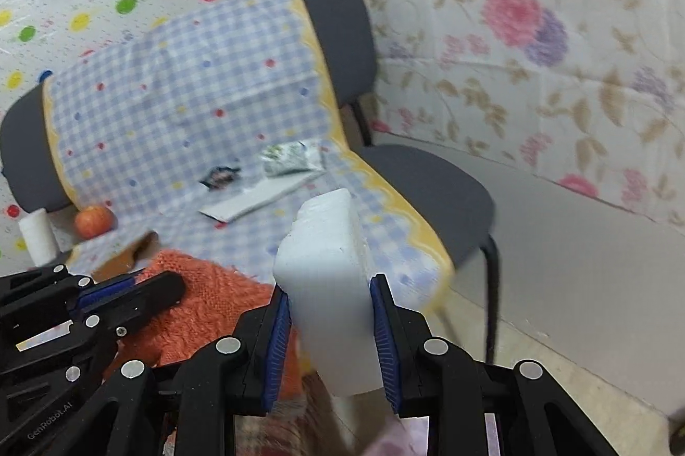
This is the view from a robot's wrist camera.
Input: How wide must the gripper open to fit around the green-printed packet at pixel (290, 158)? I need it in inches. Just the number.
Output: 4.0
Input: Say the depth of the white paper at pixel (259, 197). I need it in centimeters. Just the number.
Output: 48.7
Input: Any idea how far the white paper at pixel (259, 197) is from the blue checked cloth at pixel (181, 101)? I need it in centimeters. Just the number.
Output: 24.6
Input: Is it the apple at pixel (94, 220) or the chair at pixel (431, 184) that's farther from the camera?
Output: apple
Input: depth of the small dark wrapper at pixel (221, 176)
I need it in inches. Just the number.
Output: 21.7
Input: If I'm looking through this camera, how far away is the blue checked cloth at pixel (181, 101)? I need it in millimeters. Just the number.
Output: 523
